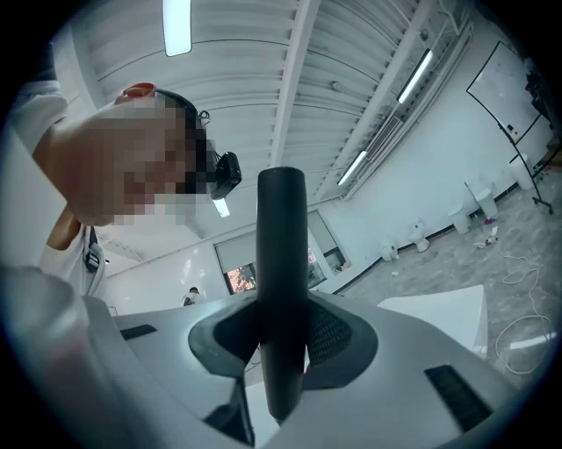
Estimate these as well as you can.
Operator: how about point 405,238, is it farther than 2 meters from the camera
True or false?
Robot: True
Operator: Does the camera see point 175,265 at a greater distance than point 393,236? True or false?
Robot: False
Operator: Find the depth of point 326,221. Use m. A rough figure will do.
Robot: 4.1 meters
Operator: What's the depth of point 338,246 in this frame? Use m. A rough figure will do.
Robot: 3.9 meters
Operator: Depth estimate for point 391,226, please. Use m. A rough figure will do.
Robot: 3.4 meters
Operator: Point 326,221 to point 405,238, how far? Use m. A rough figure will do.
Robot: 2.5 meters
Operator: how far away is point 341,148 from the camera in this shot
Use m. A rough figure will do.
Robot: 2.5 meters
